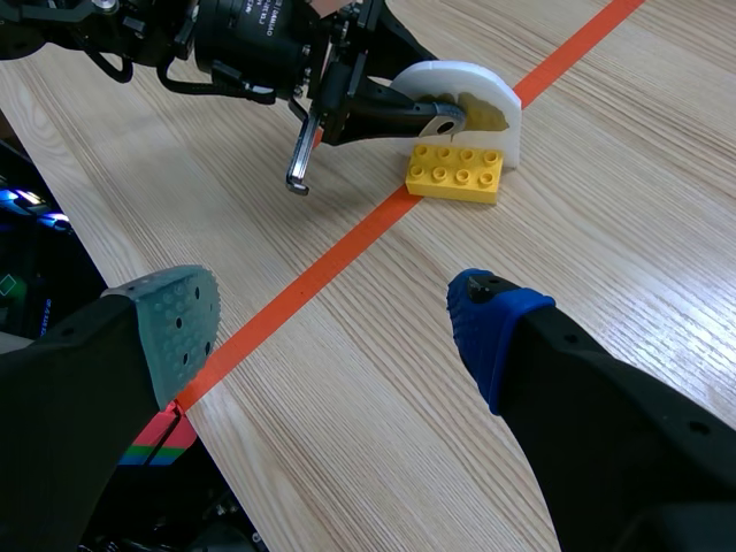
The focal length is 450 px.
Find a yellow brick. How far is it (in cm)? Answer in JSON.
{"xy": [443, 171], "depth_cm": 31.5}
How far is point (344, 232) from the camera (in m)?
0.340
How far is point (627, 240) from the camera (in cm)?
29.3
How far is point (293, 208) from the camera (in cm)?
35.8
